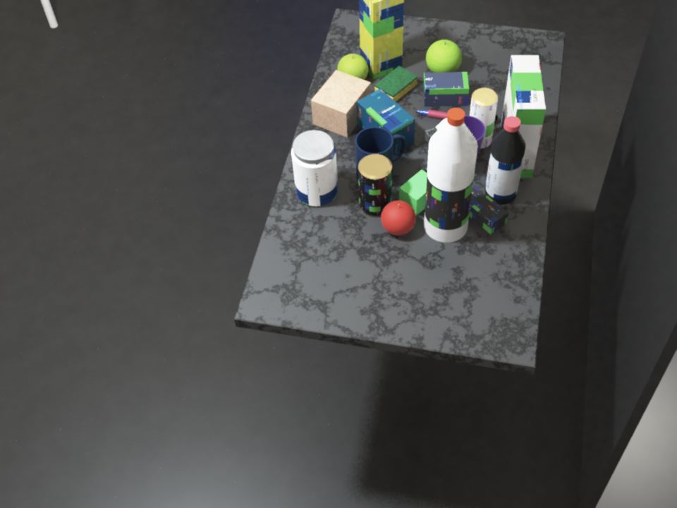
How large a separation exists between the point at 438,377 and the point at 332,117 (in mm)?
782

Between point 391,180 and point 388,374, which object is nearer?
point 391,180

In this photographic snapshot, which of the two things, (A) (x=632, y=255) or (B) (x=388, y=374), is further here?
(B) (x=388, y=374)

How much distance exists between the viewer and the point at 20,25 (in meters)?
3.27

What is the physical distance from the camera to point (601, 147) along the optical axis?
110.39 inches

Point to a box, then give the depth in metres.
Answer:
[339, 103], 1.932 metres

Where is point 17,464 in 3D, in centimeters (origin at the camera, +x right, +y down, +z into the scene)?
(-80.1, 52.5, 223.9)

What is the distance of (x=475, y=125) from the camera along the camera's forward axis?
6.086ft

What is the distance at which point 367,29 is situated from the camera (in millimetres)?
1996

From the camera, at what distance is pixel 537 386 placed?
2314mm

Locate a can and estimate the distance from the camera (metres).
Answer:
(374,183), 1.751 metres

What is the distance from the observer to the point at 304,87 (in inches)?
118.87

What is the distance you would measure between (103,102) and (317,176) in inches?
58.49

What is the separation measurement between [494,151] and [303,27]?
5.396 ft

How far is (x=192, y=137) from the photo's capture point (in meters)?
2.90

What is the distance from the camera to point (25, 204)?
275.3 centimetres

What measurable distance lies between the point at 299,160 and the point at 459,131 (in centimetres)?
34.5

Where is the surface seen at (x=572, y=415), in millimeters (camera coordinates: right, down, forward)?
(591, 408, 2262)

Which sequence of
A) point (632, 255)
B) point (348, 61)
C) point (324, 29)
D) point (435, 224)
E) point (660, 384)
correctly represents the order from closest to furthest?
point (435, 224), point (632, 255), point (348, 61), point (660, 384), point (324, 29)
